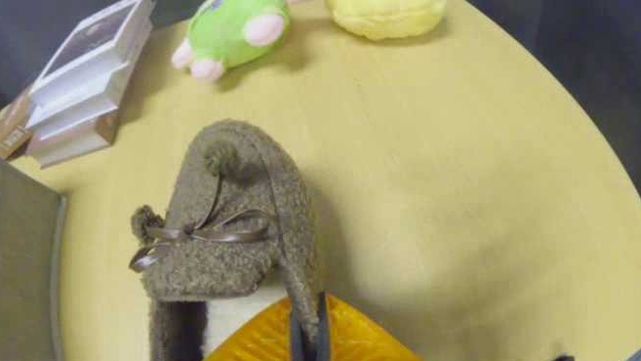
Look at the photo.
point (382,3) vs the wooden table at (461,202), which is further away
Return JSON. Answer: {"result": "point (382,3)"}
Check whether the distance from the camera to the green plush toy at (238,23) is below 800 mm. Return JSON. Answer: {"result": true}
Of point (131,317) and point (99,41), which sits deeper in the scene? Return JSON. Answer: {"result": "point (99,41)"}
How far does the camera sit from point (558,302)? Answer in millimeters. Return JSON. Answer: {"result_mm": 204}
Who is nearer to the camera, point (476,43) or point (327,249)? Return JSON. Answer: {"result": "point (327,249)"}
